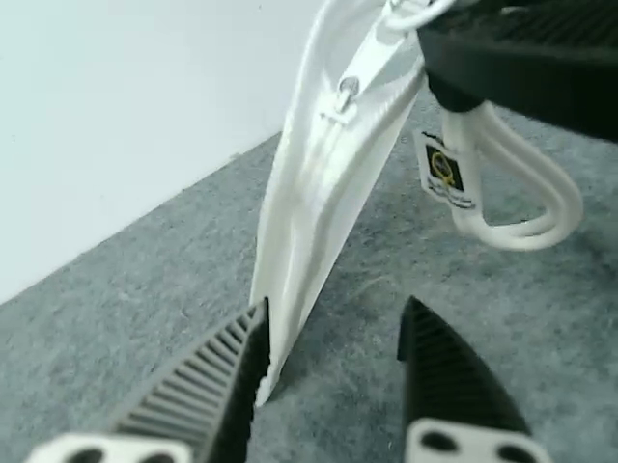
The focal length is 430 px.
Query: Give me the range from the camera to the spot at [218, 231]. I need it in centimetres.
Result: The camera is 35.9 cm from the spot at [218, 231].
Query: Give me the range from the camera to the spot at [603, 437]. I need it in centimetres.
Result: The spot at [603, 437] sits about 18.5 cm away.
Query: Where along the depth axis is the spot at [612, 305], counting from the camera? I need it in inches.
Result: Maybe 8.6 in.
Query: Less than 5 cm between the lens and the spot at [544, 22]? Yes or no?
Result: no
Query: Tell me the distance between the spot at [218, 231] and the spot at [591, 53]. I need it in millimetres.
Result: Best guess: 313 mm.
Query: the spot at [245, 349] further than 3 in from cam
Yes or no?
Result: yes
